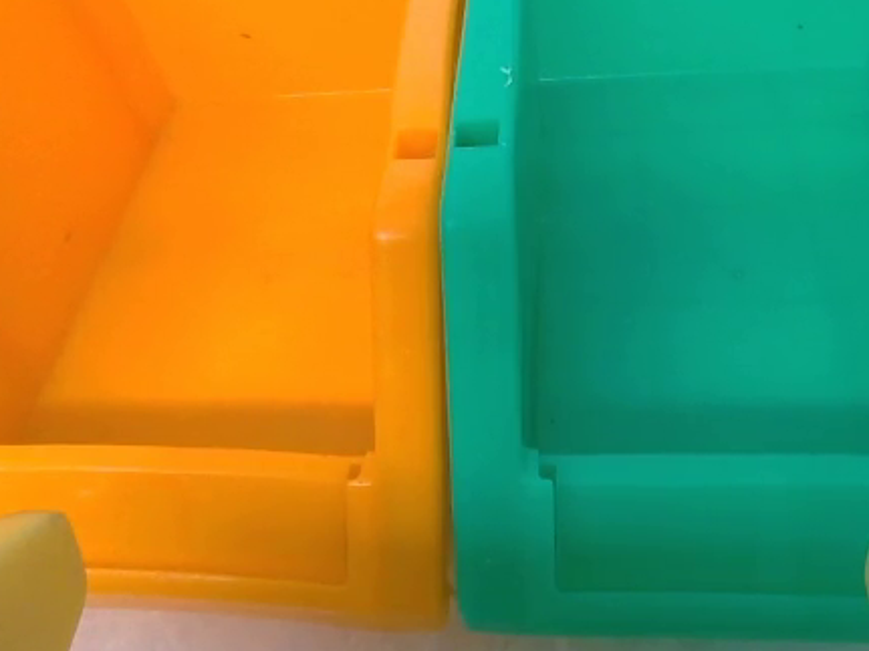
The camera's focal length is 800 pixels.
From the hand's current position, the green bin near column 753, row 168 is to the right.
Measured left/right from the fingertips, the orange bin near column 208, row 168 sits 0.079 metres to the left.
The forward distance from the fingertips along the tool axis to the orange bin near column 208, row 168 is 0.159 metres.
